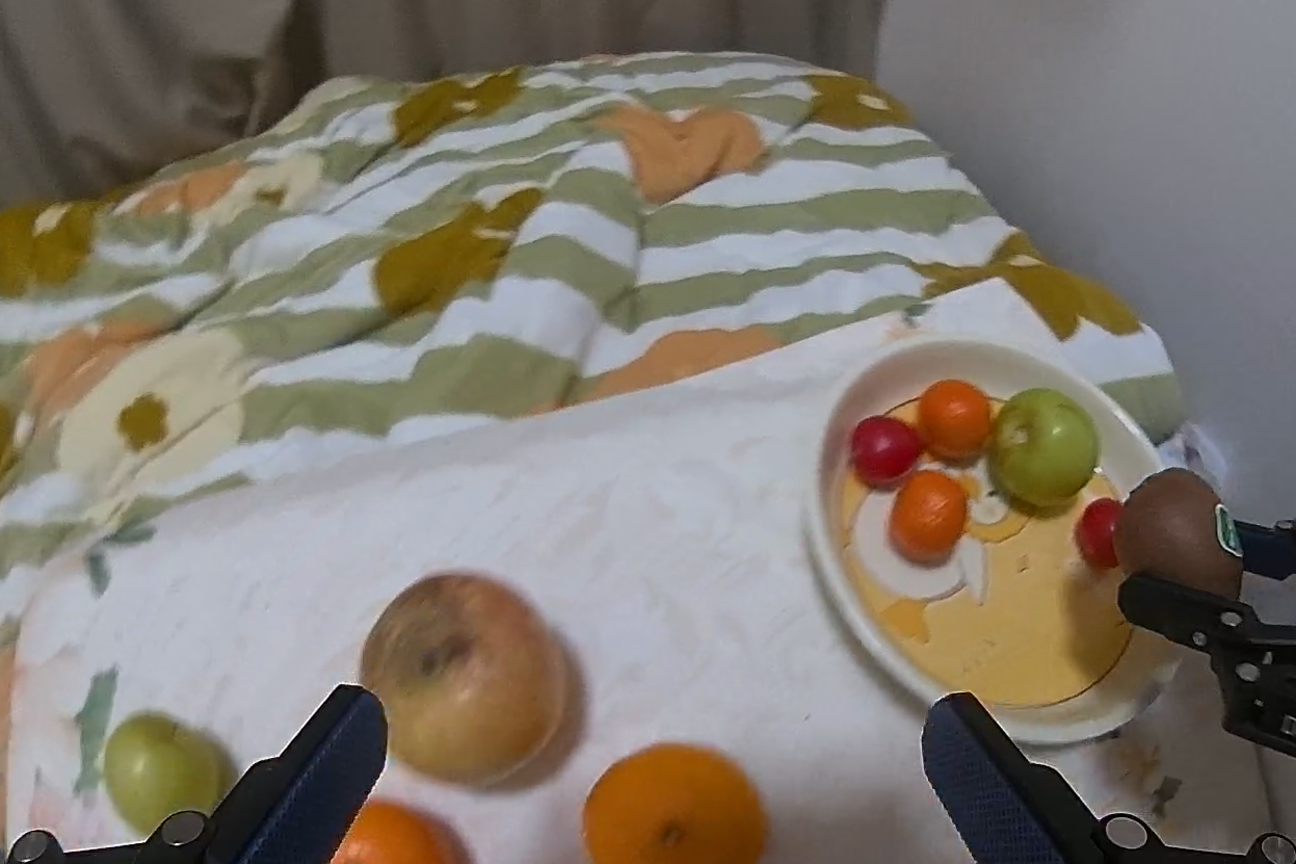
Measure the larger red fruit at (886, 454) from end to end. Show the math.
True size ≈ 3.0 cm
Edge pixels: (886, 416), (886, 487)
Size in pixels = 487 − 416 = 71 px
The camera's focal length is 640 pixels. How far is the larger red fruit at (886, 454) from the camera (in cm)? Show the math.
Depth = focal length × true size / size in pixels = 640 × 3.0 / 71 = 27.0 cm
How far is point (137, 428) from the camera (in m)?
0.510
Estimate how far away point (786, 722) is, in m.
0.230
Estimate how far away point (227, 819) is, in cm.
6.4
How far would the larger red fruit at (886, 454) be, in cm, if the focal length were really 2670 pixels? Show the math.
Depth = focal length × true size / size in pixels = 2670 × 3.0 / 71 = 112.8 cm
